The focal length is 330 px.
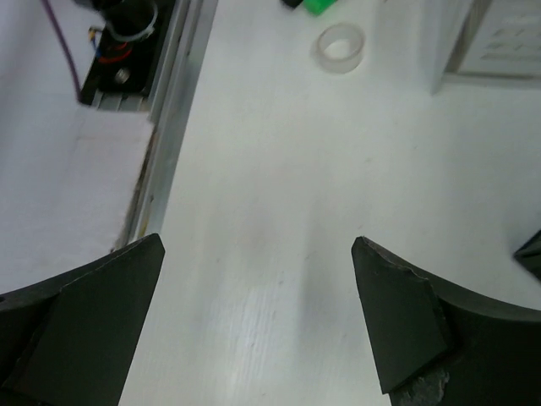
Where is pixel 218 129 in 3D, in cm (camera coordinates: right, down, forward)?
(-5.8, -8.7, 36.7)

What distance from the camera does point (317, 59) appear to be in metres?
0.368

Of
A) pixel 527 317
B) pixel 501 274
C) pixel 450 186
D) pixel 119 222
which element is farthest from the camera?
pixel 119 222

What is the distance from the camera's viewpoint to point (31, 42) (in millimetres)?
478

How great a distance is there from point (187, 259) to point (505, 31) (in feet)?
1.097

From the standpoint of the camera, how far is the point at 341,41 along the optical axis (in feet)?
1.201

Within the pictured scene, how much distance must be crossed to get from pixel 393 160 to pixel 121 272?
0.909 feet

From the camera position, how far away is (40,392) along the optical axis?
0.242 ft

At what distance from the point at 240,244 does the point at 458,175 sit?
21.4cm

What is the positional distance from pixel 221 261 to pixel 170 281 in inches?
2.18

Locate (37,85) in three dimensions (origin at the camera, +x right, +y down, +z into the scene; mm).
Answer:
(-321, -169, 450)

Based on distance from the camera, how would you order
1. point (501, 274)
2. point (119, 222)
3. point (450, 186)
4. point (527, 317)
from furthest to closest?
point (119, 222), point (450, 186), point (501, 274), point (527, 317)

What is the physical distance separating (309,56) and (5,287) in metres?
0.427

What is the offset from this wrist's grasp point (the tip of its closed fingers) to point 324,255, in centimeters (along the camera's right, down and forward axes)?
(5.6, 2.7, 15.7)

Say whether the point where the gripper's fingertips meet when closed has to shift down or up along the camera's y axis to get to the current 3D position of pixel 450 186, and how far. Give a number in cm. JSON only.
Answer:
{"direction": "up", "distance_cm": 3.6}

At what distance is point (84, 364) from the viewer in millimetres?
88

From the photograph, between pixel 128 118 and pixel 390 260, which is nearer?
pixel 390 260

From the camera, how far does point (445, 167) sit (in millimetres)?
307

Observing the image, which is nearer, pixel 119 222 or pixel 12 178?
pixel 119 222

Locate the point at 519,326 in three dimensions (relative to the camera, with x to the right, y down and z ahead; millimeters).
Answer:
(39, 18, 51)

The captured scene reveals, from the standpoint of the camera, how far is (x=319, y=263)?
305 mm

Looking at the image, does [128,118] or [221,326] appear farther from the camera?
[128,118]

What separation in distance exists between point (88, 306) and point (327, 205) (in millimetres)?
254

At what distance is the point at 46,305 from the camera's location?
0.241 feet

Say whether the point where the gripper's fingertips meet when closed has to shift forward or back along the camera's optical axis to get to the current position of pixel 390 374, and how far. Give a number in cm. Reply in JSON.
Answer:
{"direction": "back", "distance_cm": 4.6}

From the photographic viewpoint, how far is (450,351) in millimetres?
69

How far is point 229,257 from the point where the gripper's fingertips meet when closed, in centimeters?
18.1
